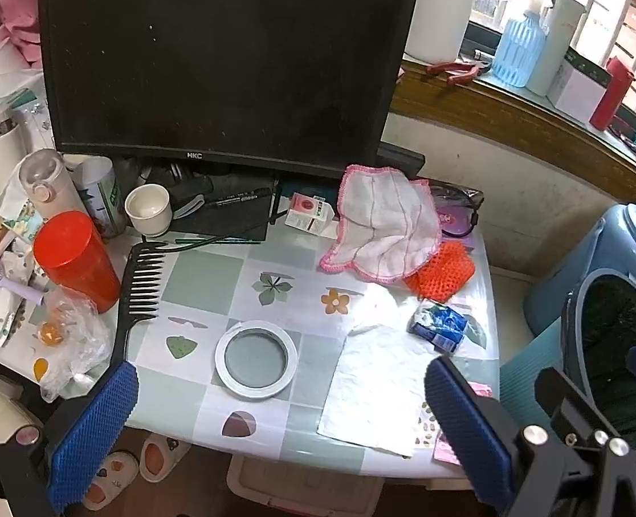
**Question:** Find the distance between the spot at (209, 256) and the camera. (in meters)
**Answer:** 0.52 meters

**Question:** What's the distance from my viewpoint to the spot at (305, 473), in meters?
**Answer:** 0.53 meters

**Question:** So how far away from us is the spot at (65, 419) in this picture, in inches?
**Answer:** 3 inches

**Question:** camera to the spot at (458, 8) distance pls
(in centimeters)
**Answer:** 39 centimeters

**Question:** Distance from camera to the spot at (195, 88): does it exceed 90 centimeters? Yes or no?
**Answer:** no

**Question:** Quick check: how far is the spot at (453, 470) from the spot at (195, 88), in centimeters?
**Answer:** 61 centimeters

